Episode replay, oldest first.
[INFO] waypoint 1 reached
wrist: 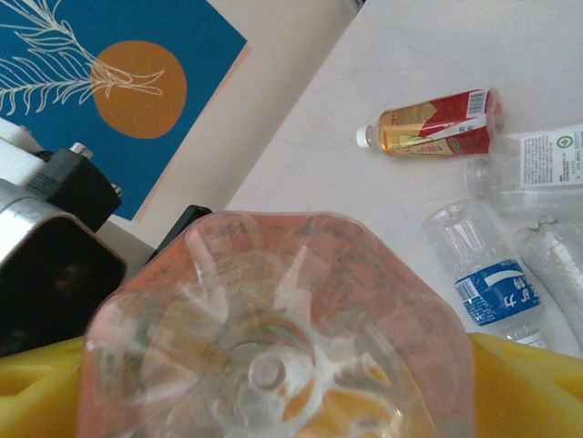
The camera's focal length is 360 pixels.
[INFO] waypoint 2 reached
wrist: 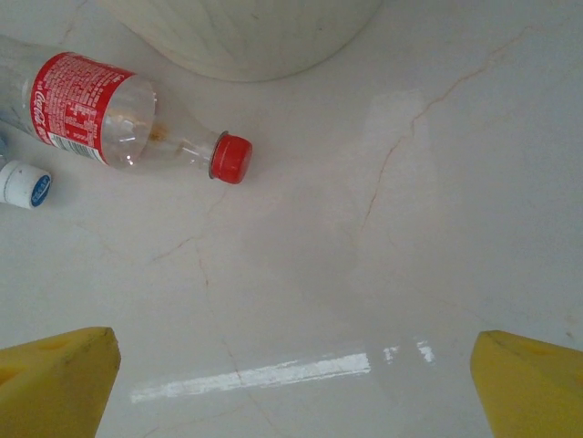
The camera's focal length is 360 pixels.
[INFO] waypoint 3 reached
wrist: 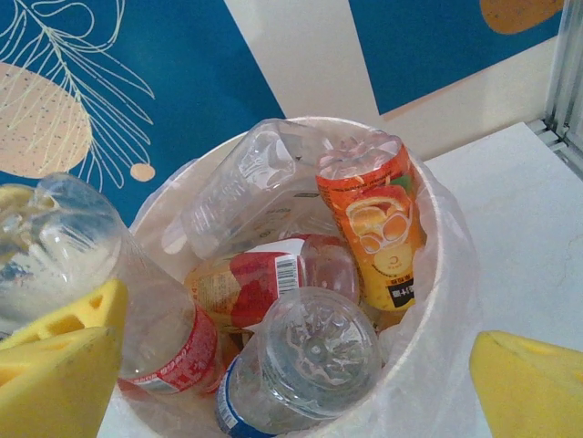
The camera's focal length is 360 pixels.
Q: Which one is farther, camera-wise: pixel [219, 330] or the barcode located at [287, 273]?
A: pixel [219, 330]
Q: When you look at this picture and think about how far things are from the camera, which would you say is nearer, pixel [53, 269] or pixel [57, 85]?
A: pixel [53, 269]
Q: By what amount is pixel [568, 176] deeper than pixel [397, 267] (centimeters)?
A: 23.8
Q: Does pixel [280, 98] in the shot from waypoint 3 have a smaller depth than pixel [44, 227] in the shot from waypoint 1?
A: no
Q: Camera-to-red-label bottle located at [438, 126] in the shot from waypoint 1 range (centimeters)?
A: 42.4
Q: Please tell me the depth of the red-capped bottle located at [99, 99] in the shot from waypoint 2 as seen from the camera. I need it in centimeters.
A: 20.2
